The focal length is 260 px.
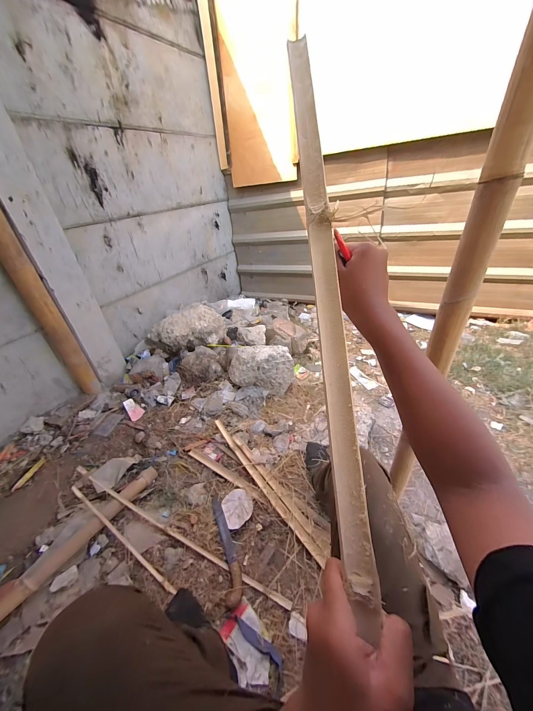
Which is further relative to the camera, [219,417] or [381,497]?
[219,417]

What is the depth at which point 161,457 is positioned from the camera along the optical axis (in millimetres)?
1045

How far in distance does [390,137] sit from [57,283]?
1.854m

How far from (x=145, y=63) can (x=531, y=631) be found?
7.108 feet

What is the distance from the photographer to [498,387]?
1.237 meters

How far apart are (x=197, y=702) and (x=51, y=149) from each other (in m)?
1.710

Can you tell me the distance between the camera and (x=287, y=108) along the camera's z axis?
1547mm

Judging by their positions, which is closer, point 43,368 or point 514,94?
point 514,94

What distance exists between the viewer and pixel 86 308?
4.285 feet

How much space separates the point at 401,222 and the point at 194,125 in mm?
1473

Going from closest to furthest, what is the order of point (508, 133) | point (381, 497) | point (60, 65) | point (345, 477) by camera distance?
point (345, 477), point (508, 133), point (381, 497), point (60, 65)

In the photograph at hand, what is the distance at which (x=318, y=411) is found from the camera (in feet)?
4.066

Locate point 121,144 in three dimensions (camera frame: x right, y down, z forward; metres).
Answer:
(-0.742, -1.078, 1.304)

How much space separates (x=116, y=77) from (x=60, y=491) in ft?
6.037

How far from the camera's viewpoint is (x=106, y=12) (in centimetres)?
111.2

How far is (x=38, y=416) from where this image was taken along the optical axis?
4.012 ft

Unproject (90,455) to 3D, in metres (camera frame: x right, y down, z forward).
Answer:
(-0.763, 0.434, 1.107)

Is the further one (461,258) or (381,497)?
(381,497)

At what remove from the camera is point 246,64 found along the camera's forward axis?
4.910 feet

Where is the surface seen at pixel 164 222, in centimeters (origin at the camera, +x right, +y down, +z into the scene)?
(-65.8, -85.4, 164.6)

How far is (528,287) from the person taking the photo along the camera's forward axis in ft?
5.104

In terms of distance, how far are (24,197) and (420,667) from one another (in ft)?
5.533

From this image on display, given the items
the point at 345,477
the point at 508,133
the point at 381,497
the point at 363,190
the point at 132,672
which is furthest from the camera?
the point at 363,190
